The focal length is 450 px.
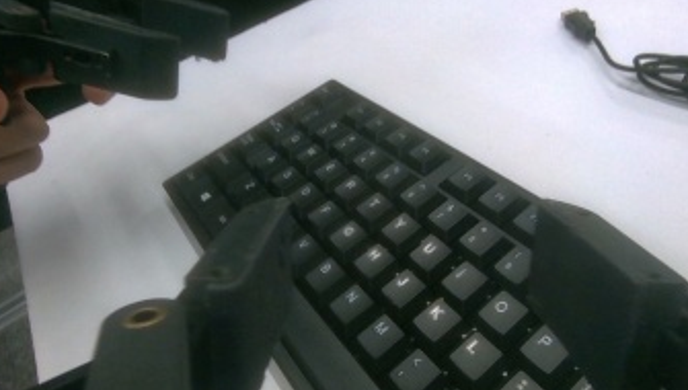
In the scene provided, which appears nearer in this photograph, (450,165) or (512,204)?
(512,204)

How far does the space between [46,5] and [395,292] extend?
0.642 ft

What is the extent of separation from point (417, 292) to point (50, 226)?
242 mm

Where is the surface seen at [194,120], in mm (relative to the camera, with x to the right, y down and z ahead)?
(-110, -56, 338)

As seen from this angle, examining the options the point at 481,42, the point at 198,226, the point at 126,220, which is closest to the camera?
the point at 198,226

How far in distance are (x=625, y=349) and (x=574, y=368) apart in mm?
82

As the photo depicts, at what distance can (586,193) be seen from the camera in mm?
210

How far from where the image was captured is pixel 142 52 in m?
0.155

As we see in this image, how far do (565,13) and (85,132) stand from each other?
1.238 feet

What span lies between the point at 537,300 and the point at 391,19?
1.118ft

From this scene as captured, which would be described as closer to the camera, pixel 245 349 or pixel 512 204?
pixel 245 349

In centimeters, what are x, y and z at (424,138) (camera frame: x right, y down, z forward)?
(4.2, -2.9, 23.2)

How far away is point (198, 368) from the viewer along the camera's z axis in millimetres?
69

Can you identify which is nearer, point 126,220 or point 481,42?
point 126,220

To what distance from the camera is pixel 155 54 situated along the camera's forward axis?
15.7 centimetres

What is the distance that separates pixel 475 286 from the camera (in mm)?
165

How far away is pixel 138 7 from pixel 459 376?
211 mm

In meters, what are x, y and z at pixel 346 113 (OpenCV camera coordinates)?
(0.002, -0.047, 0.263)

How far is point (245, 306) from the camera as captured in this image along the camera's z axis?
7.1cm

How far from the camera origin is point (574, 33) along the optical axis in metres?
0.309

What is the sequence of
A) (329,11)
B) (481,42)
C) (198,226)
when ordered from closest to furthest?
(198,226) < (481,42) < (329,11)

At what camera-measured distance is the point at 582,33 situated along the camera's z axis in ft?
0.983

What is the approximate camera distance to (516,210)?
0.614 ft
